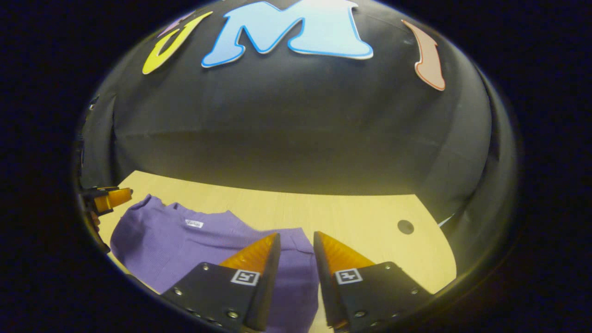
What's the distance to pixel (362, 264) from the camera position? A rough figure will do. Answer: The camera is separated from pixel (362, 264) by 8 centimetres.
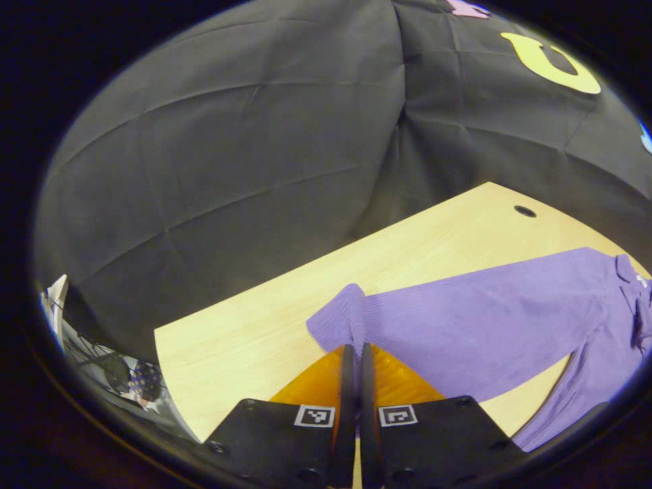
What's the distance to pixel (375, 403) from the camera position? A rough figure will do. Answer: The camera is separated from pixel (375, 403) by 7 centimetres.
